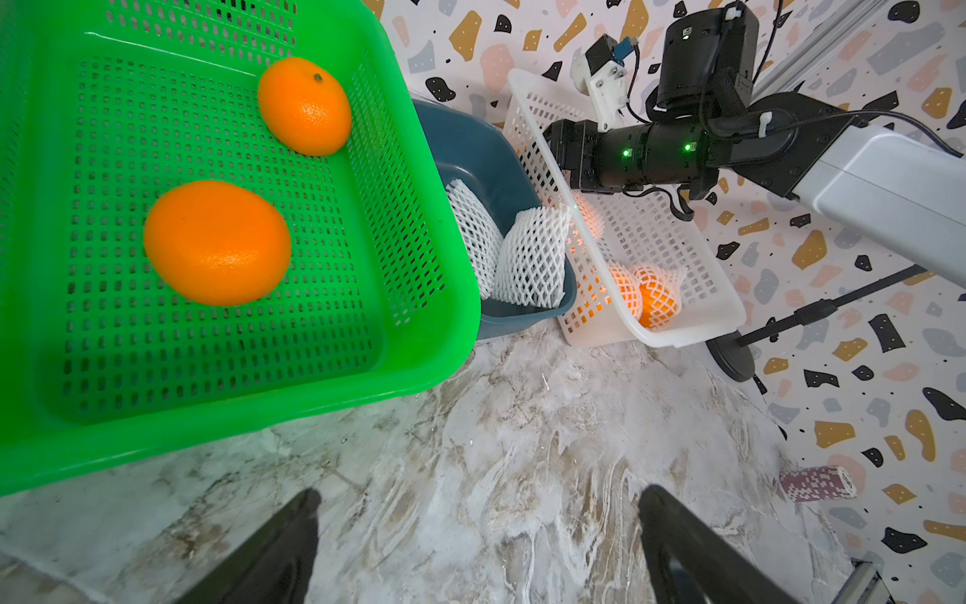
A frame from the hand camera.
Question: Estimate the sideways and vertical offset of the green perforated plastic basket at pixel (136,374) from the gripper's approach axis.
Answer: Move the gripper 7.7 inches left and 1.1 inches down.

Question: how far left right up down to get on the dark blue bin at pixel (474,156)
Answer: Roughly 0.1 inches left and 2.5 inches up.

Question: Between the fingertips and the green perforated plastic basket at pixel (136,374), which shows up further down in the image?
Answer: In the image, the fingertips appear further down.

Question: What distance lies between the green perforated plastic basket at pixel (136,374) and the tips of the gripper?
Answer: Approximately 8.7 inches.

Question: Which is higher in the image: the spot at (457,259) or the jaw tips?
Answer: The spot at (457,259) is higher in the image.

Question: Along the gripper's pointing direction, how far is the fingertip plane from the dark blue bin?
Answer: Roughly 15.0 inches ahead of the tips.

